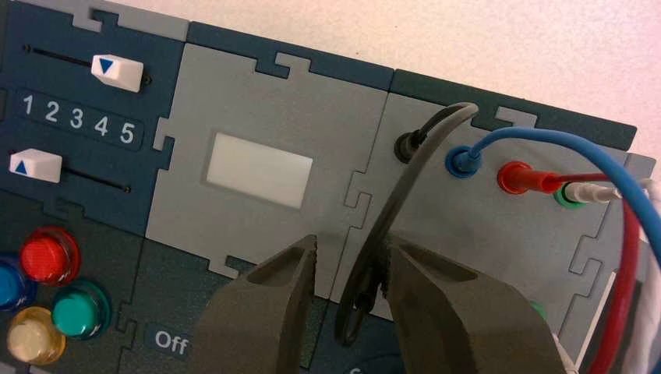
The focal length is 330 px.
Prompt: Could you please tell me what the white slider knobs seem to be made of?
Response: They seem to be made of plastic.

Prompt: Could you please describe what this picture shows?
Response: A dark two-fingered gripper is over a grey and dark blue panel with sliders, coloured buttons, a blank pale screen and coloured cables plugged into sockets.

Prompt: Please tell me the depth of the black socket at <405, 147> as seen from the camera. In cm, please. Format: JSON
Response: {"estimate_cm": 14.0}

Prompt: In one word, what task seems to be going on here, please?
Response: Cabling

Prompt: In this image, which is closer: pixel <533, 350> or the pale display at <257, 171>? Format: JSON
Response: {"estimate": "pixel <533, 350>"}

